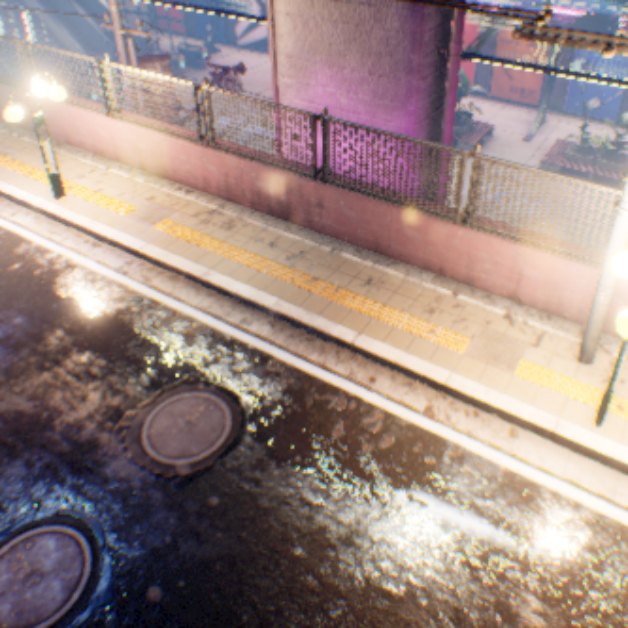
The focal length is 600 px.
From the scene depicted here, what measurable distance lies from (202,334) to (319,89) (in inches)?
196

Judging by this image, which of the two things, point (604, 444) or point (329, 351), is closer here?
point (604, 444)

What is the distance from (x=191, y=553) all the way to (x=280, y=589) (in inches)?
38.3

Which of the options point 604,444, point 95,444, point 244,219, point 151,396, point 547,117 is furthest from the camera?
point 547,117

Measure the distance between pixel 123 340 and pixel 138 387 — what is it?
980 mm

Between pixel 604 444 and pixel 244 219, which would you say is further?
pixel 244 219

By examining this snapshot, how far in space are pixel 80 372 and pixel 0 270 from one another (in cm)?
307

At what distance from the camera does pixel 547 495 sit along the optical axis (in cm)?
692

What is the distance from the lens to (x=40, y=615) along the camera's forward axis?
20.7 ft

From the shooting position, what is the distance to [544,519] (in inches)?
265

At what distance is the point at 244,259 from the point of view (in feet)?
32.7

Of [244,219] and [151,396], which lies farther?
[244,219]

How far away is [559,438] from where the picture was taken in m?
7.29

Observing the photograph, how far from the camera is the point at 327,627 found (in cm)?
609

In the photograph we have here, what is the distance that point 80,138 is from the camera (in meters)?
13.0

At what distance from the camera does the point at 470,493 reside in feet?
22.9

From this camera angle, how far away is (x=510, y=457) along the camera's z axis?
7286 mm

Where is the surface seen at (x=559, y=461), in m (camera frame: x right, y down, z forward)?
(2.84, 1.62, 7.20)

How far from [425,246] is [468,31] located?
966 inches

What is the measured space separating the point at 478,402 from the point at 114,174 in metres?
8.62

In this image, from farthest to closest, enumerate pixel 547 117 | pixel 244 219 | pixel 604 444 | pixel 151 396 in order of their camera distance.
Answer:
pixel 547 117 → pixel 244 219 → pixel 151 396 → pixel 604 444

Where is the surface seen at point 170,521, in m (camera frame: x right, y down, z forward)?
(-1.46, 2.06, 6.91)

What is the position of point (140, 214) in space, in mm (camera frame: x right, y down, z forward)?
(-3153, -1909, 11117)
